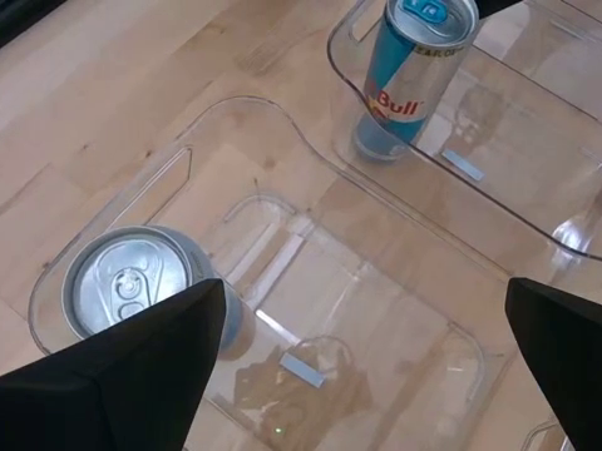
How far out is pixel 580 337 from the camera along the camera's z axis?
0.076m

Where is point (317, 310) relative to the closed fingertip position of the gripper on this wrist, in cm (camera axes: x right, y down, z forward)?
(-0.5, 4.4, 19.8)

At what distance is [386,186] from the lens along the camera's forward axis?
340 millimetres

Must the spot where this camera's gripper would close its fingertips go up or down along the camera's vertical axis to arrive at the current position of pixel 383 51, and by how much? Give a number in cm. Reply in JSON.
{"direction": "up", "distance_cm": 12.3}

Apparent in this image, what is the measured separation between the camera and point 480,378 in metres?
0.293

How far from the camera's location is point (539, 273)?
12.58 inches

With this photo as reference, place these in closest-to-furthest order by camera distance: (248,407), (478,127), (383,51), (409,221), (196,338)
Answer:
(196,338), (383,51), (248,407), (409,221), (478,127)

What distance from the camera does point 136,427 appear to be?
69 millimetres

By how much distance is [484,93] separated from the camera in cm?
37.3

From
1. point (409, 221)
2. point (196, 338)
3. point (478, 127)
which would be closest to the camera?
point (196, 338)

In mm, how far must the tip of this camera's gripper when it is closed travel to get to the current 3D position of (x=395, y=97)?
182

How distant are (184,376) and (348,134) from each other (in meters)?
0.298

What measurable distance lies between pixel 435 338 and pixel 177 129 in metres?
0.270

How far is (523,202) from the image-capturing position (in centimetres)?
33.9

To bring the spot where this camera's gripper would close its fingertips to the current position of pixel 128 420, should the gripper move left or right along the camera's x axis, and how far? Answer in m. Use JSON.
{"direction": "left", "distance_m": 0.045}

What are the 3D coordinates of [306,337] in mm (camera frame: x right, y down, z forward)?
(5, 83, 300)

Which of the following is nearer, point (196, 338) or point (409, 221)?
point (196, 338)

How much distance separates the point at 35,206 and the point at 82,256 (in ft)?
0.579

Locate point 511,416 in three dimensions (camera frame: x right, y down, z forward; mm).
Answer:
(155, 141, 285)

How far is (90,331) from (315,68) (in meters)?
0.292

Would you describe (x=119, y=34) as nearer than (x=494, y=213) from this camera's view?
No

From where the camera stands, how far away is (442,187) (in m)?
0.341

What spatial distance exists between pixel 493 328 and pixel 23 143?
1.317 feet

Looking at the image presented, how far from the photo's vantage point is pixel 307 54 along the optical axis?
379mm

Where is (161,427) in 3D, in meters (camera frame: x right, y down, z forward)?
(-0.026, 0.037, 0.076)

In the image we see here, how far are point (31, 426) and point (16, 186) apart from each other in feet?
1.122

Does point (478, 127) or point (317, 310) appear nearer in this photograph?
point (317, 310)
